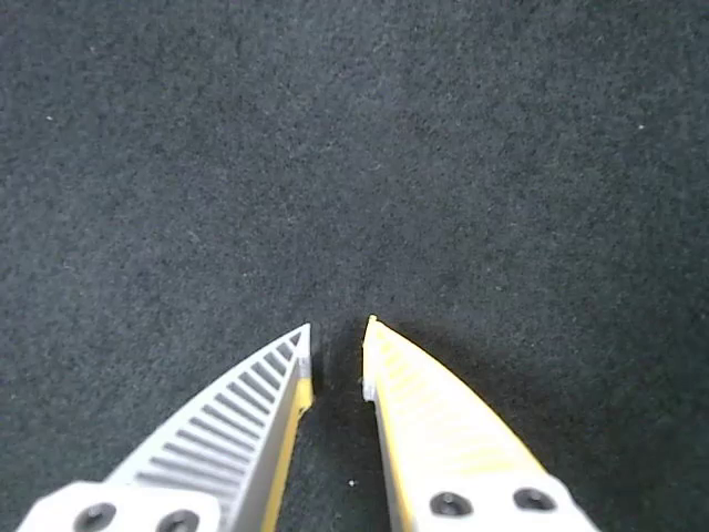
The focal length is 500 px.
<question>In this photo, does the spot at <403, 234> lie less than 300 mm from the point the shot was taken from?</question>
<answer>Yes</answer>
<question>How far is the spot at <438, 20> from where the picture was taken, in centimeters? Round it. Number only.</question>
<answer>13</answer>
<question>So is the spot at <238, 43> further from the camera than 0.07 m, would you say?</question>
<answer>Yes</answer>
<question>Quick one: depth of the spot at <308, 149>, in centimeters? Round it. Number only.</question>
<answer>13</answer>
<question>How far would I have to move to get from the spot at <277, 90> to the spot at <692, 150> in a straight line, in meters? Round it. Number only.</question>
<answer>0.11</answer>
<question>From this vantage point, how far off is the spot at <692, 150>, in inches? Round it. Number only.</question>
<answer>5</answer>
